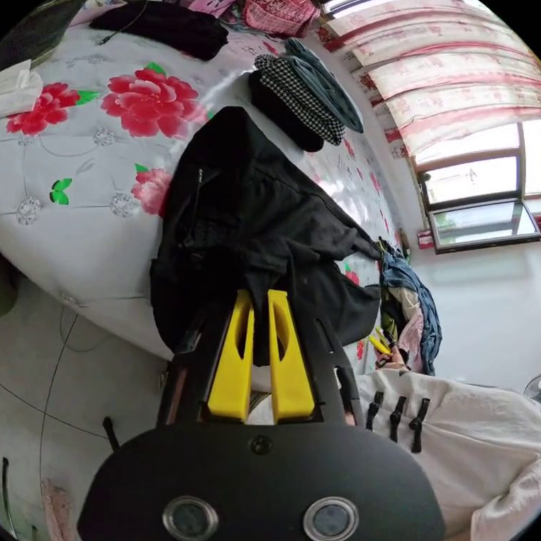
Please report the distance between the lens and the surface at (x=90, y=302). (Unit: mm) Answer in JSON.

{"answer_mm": 194}

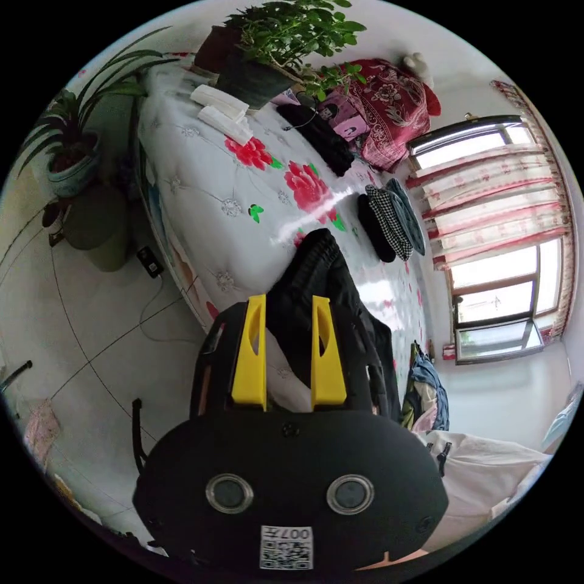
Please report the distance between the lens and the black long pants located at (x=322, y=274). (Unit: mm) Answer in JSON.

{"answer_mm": 346}

